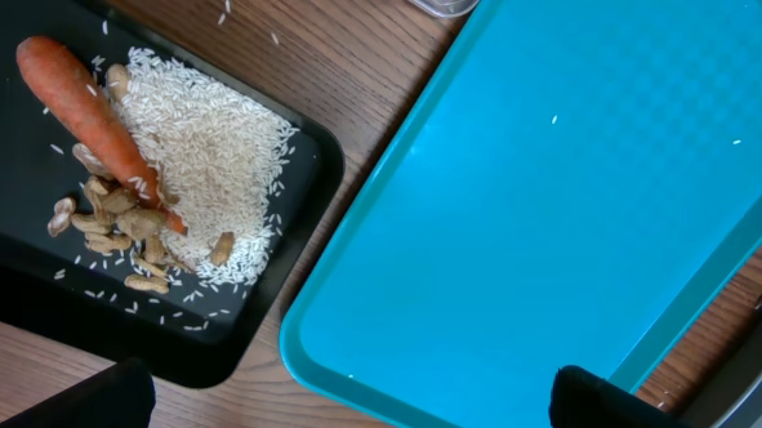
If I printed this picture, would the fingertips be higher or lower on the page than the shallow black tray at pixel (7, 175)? Lower
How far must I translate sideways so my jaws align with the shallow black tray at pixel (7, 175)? Left: 20.8 centimeters
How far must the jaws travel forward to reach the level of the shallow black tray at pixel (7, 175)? 16.8 centimeters
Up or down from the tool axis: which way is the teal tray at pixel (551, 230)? Down
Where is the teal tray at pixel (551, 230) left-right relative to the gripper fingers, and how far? Right: 14.9 centimeters
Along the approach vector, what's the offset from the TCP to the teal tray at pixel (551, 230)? 21.3 centimeters
